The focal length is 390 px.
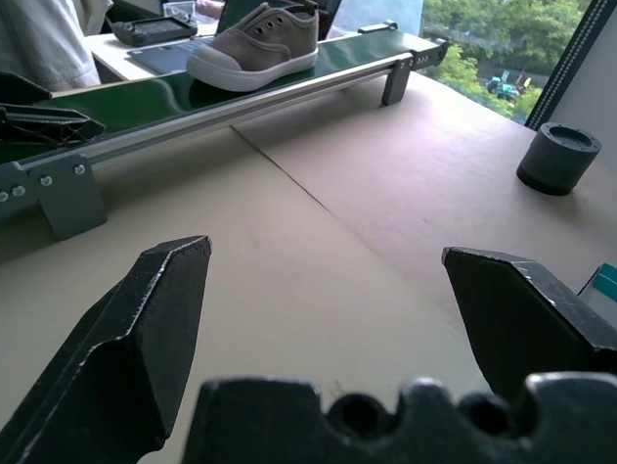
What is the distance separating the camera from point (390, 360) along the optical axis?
0.229m

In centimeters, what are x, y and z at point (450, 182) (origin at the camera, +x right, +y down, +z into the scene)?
(14.2, -4.9, 39.0)

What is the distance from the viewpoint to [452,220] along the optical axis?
0.342 metres

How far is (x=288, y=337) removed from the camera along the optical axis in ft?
0.772

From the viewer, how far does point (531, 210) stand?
1.206 feet

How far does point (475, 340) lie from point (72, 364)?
79mm

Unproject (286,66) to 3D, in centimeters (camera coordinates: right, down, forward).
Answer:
(-2.2, -16.2, 37.9)

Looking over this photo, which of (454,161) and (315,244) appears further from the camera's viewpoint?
(454,161)

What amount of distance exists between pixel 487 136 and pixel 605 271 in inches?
12.50

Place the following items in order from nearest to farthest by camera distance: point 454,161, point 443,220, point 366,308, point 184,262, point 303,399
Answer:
point 303,399
point 184,262
point 366,308
point 443,220
point 454,161

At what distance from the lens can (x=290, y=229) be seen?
12.33 inches

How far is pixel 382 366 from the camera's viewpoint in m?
0.225

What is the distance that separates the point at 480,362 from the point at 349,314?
0.557 ft

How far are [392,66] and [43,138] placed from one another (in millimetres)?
383

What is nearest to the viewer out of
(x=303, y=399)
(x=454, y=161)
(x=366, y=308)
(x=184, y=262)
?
(x=303, y=399)

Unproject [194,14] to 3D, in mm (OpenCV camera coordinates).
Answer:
(-280, -534, 945)

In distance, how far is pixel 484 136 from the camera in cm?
47.4

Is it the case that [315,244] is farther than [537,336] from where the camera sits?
Yes

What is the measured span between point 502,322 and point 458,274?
21 mm

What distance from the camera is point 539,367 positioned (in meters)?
0.066

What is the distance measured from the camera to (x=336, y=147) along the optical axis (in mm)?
419

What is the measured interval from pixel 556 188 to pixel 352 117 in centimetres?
23.2

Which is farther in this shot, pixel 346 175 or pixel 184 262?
pixel 346 175
